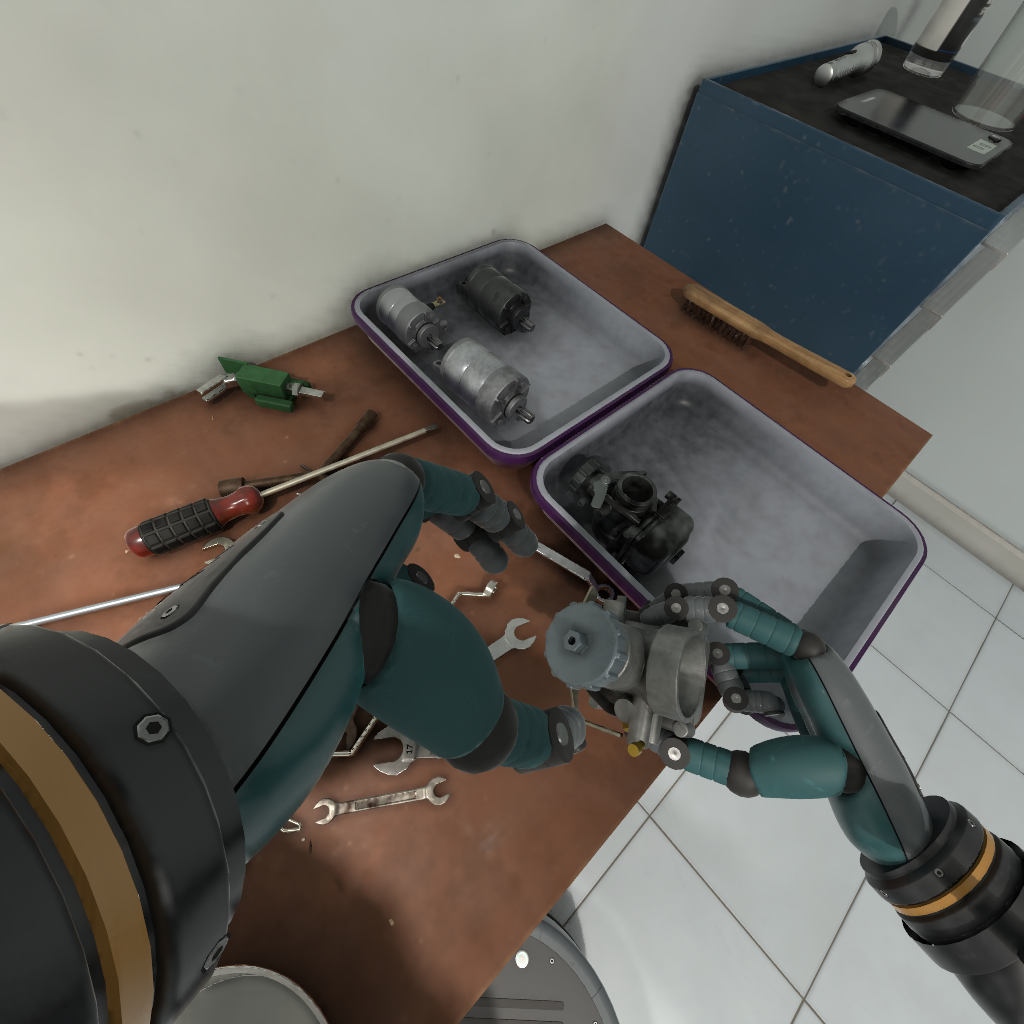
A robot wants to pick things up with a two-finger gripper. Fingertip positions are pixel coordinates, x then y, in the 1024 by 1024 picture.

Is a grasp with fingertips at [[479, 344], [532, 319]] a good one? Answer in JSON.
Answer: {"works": false, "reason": "slips"}

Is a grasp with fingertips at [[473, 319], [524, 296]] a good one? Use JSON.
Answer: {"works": true}

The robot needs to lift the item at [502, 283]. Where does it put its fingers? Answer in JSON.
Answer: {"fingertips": [[483, 319], [537, 310]]}

